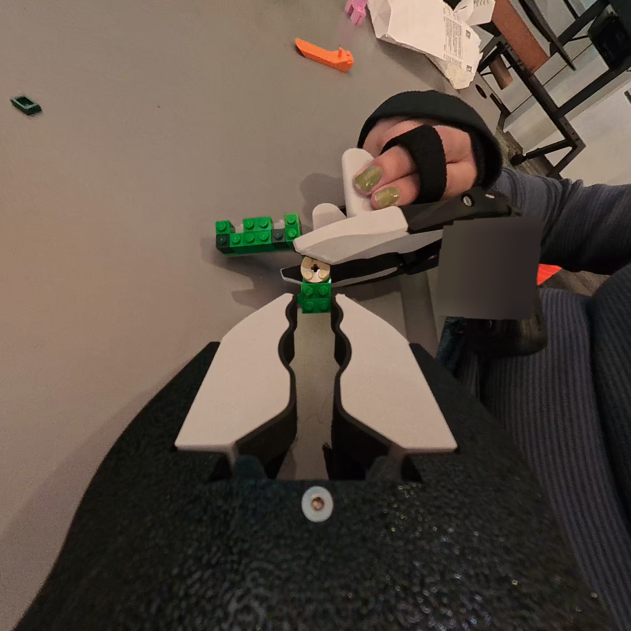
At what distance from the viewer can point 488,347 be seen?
0.190 metres

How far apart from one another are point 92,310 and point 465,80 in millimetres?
651

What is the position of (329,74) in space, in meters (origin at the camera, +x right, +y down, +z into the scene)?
(0.015, -0.264, 0.297)

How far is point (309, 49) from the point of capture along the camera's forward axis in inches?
11.04

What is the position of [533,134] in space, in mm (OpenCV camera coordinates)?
(2212, -1836, 2769)

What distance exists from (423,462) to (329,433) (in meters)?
0.114

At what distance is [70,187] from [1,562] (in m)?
0.159

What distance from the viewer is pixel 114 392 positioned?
0.121 m

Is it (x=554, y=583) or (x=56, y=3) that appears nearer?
(x=554, y=583)

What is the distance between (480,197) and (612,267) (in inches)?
10.99

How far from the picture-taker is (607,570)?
0.142 m

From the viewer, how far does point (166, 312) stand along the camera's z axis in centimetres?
14.2

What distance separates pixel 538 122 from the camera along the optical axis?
8.841 feet

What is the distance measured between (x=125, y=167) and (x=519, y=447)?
299 mm

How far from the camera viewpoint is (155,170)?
0.537ft

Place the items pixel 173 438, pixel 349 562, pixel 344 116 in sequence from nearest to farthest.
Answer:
1. pixel 349 562
2. pixel 173 438
3. pixel 344 116

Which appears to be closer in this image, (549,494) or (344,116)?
(549,494)

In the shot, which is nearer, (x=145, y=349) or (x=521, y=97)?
(x=145, y=349)

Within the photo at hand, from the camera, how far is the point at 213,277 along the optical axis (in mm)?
160

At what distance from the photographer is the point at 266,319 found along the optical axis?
107 millimetres

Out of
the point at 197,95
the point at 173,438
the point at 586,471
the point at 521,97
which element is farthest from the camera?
the point at 521,97

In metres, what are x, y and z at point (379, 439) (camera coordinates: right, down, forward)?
(0.015, 0.030, 0.065)

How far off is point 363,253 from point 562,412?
0.169 meters
